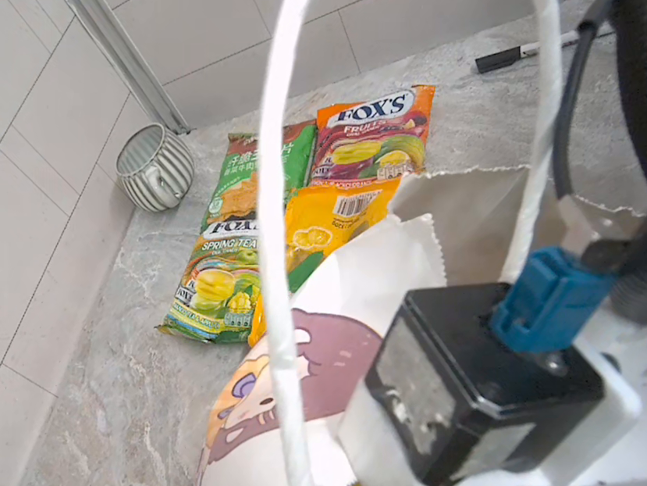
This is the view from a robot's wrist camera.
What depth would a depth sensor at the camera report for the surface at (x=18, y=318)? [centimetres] 59.1 centimeters
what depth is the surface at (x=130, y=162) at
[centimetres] 74.4 centimeters
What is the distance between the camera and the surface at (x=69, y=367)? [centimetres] 61.7 centimeters
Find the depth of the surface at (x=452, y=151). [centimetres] 57.7 centimeters
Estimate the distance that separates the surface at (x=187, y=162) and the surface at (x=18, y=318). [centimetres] 29.6 centimeters
